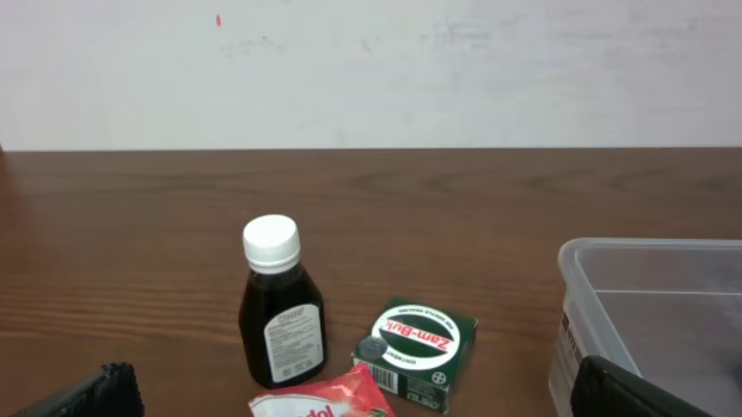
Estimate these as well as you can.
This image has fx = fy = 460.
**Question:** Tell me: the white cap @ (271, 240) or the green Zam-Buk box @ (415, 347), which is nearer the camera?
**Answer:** The white cap.

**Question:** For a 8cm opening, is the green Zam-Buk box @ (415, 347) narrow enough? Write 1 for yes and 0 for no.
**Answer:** 1

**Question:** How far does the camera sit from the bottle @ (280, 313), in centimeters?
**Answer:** 25.7cm.

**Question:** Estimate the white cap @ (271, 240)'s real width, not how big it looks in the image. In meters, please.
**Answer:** 0.029m.

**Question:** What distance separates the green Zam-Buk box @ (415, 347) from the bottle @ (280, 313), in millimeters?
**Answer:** 88mm.

